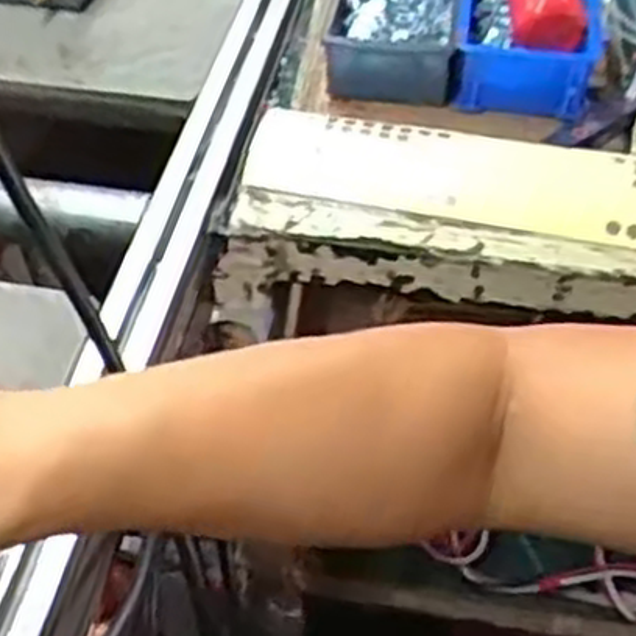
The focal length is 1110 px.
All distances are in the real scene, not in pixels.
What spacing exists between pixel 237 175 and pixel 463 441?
15.21 inches

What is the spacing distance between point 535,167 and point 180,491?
451 millimetres

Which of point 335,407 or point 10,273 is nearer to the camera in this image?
point 335,407

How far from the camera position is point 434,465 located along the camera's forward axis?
1.267ft

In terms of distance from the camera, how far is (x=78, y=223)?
2.553 ft

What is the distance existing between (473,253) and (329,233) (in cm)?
9.1

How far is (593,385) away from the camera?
0.381 meters

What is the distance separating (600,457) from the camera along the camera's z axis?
377 millimetres

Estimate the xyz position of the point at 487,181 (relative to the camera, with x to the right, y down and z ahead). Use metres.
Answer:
(0.112, -0.090, 0.731)

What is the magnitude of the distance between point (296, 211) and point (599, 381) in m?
0.364

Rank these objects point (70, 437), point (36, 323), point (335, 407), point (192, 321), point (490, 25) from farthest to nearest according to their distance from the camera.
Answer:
1. point (490, 25)
2. point (192, 321)
3. point (36, 323)
4. point (335, 407)
5. point (70, 437)

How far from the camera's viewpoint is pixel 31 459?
13.06 inches

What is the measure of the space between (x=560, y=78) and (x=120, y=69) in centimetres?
33.5

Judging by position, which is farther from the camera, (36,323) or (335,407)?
(36,323)

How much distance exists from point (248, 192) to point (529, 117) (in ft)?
0.693

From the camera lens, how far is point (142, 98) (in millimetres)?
851

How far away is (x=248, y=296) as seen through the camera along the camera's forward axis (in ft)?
2.404

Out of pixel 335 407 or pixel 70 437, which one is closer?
pixel 70 437

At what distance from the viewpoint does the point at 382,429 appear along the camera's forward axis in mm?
379

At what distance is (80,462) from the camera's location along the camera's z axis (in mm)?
340

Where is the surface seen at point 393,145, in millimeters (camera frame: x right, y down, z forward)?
(51, -117, 749)

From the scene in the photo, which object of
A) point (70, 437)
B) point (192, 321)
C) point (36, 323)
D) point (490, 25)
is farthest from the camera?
point (490, 25)

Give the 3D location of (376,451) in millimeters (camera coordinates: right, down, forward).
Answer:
(20, 46, 380)
